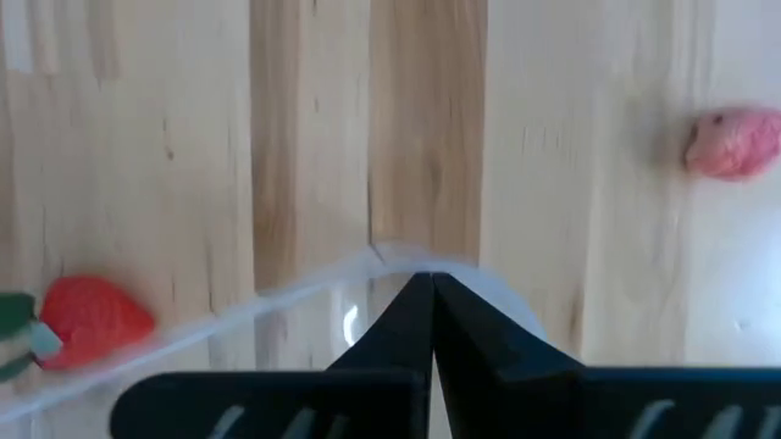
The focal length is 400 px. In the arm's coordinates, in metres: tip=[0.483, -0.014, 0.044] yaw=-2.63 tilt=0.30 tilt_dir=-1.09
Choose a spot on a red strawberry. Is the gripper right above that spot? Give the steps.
Red strawberry: at (99, 322)
Spot straight below the gripper: (425, 261)
Gap right in the picture ≈ -0.116 m
Gap up in the picture ≈ -0.020 m
Picture right, in the arm's axes = (cos(yaw), sin(yaw)) = (cos(-2.63), sin(-2.63)) = (-0.872, -0.490)
Picture up, in the arm's axes = (-sin(yaw), cos(yaw)) = (0.490, -0.872)
Move = gap right × picture right + gap up × picture up = -0.116 × (-0.872, -0.490) + (-0.020) × (0.490, -0.872) = (0.091, 0.074) m
Target = tip + move = (0.483, -0.014) + (0.091, 0.074) = (0.574, 0.060) m
Distance to move = √(0.091² + 0.074²) = 0.117 m
Lined up (within 0.02 m)? 0.117 ≥ 0.02, so no
